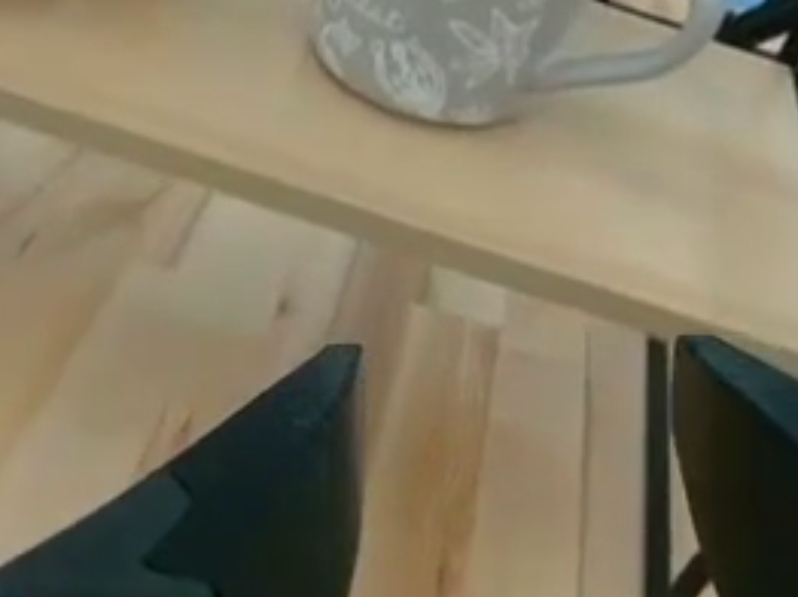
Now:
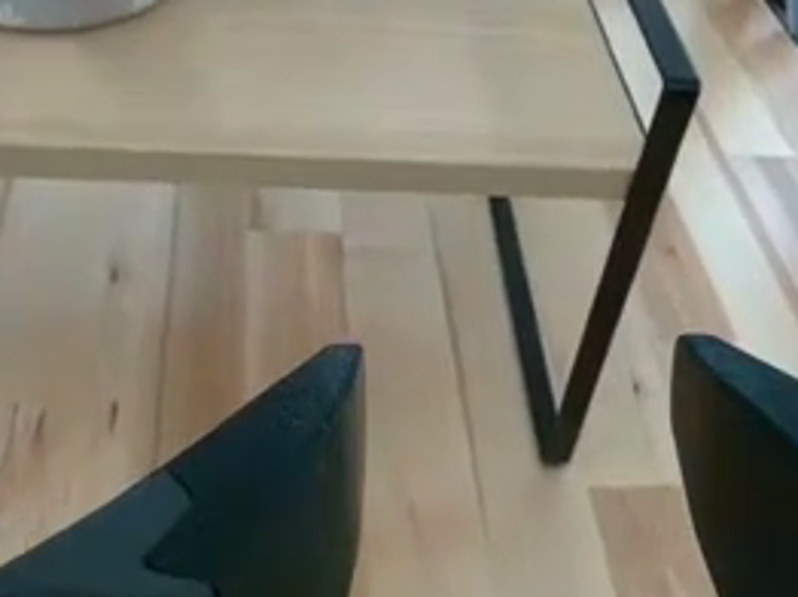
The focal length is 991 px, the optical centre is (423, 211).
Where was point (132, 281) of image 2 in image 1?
[298, 318]
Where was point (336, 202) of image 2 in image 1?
[502, 299]
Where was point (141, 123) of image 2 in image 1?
[382, 188]
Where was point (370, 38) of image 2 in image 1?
[602, 163]
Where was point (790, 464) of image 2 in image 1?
on the gripper
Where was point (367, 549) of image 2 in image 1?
out of view
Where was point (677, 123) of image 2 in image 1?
out of view
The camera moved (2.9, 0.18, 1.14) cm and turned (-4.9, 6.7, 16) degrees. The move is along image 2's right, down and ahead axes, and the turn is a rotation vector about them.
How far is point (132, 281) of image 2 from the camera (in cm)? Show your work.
In image 1: (298, 318)
Lens distortion: small
Without the rotation = (298, 318) rotated by (4.9, -6.7, -16) degrees = (204, 282)
Parallax in x = 204 − 132 = 72 px
Pixels from centre = 204 − 423 = -219 px
Depth = (focal length × move right − pixels from centre × move ahead) / parallax = (991 × 2.9 − (-219) × 1.14) / 72 = (2873.9 − (-249.66)) / 72 = 3123.56 / 72 = 43.4 cm
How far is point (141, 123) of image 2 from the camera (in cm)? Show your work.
In image 1: (382, 188)
Lens distortion: small
Without the rotation = (382, 188) rotated by (4.9, -6.7, -16) degrees = (249, 132)
Parallax in x = 249 − 141 = 108 px
Pixels from centre = 249 − 423 = -174 px
Depth = (focal length × move right − pixels from centre × move ahead) / parallax = (991 × 2.9 − (-174) × 1.14) / 108 = (2873.9 − (-198.36)) / 108 = 3072.26 / 108 = 28.4 cm
